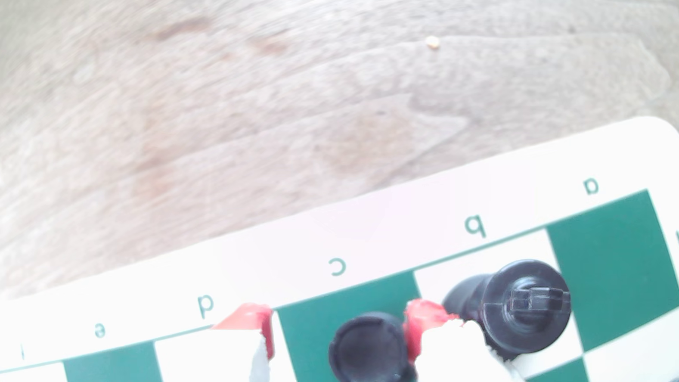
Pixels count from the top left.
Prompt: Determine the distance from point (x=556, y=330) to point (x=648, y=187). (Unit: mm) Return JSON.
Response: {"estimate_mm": 85}

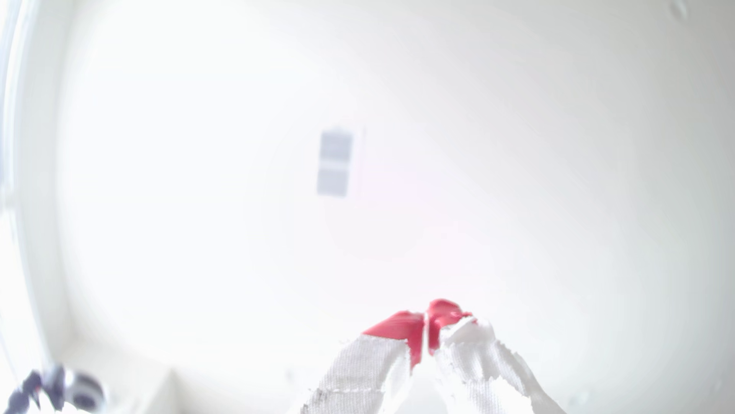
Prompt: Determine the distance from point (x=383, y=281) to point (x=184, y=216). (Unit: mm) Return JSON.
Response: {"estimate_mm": 326}

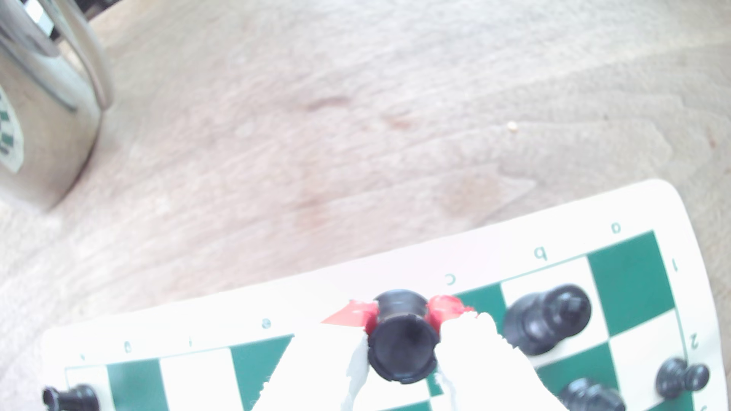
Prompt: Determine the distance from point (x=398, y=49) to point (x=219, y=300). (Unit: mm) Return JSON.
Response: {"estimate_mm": 148}

